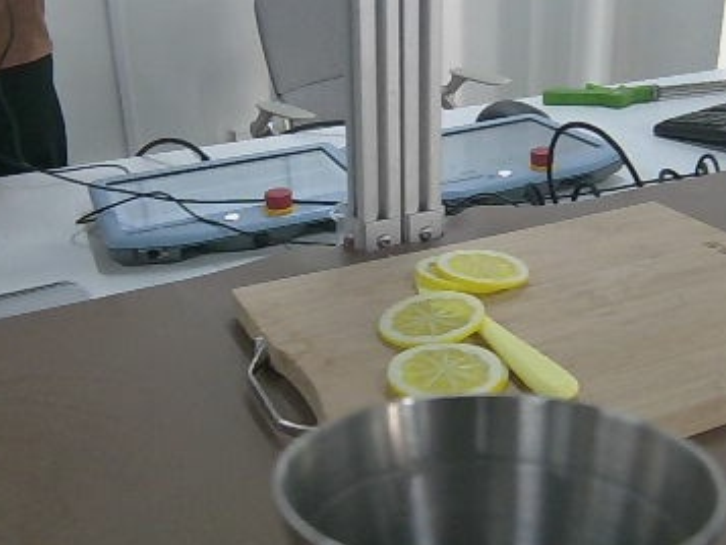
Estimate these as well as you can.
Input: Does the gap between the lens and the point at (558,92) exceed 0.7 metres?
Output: yes
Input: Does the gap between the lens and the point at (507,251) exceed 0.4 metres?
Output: yes
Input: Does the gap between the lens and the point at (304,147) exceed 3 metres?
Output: no
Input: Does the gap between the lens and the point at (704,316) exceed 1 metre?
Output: no
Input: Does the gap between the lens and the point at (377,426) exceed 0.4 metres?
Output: no
